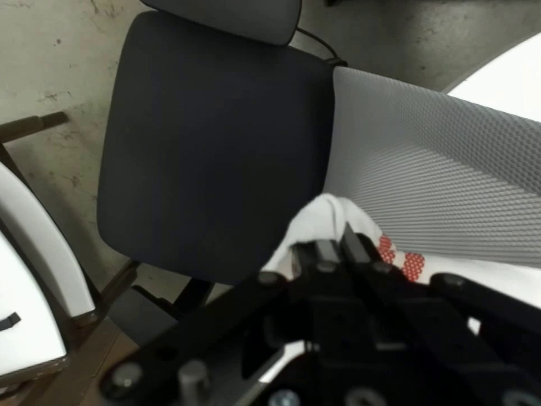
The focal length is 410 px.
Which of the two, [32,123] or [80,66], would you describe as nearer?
[32,123]

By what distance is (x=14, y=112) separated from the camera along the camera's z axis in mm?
1363

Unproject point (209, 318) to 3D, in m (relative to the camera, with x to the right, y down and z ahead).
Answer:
(-0.015, 0.029, 0.103)

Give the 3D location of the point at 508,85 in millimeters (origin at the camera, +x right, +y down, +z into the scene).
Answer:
(299, -147, 535)

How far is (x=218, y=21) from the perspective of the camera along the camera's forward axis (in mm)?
677

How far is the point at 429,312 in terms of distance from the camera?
103mm

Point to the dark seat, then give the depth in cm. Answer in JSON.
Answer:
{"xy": [217, 141], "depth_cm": 81.5}

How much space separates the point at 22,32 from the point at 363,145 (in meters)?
1.256

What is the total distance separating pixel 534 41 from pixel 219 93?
1.633ft

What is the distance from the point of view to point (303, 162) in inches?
32.33

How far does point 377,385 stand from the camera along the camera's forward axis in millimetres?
76

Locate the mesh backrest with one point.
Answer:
[443,163]

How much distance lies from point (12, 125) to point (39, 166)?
0.379 m

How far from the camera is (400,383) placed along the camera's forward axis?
0.287ft

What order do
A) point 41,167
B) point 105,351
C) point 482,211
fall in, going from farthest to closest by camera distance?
point 41,167 → point 105,351 → point 482,211

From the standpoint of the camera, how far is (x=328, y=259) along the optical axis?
139 mm

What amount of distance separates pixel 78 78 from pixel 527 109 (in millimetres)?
1275

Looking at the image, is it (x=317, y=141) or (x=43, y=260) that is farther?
(x=43, y=260)

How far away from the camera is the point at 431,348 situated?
9.0cm
